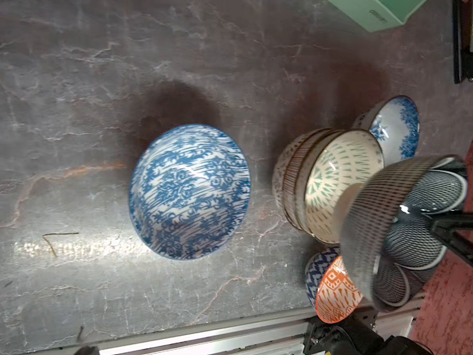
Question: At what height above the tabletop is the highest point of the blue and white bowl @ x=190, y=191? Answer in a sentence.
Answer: The top of the blue and white bowl @ x=190, y=191 is 2.0 inches above the tabletop.

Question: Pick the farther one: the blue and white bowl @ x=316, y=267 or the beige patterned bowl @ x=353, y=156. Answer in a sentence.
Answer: Out of the blue and white bowl @ x=316, y=267 and the beige patterned bowl @ x=353, y=156, the one further from the camera is the blue and white bowl.

